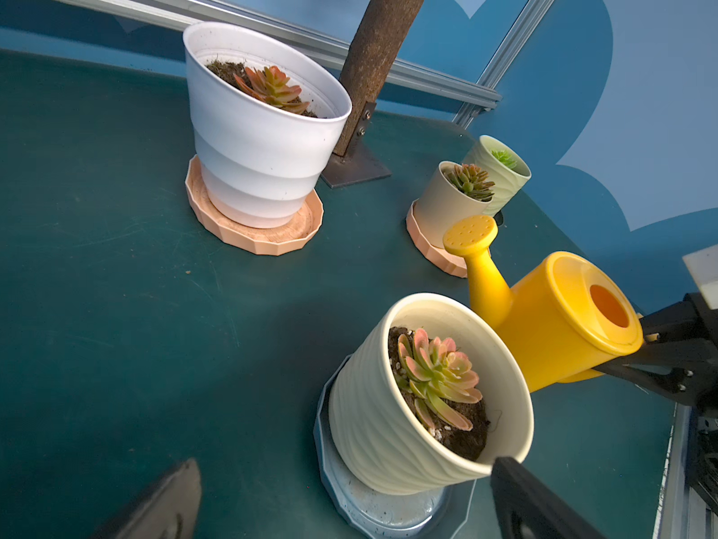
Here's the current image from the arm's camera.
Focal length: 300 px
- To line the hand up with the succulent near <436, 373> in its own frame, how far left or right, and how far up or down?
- 0.054 m to the right / 0.040 m down
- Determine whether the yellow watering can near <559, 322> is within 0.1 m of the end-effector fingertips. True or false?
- false
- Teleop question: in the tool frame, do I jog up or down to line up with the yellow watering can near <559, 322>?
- down
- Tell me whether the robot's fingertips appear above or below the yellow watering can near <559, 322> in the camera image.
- below
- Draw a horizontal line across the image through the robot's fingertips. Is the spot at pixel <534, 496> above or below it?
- below
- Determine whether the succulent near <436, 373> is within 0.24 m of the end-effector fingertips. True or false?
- true
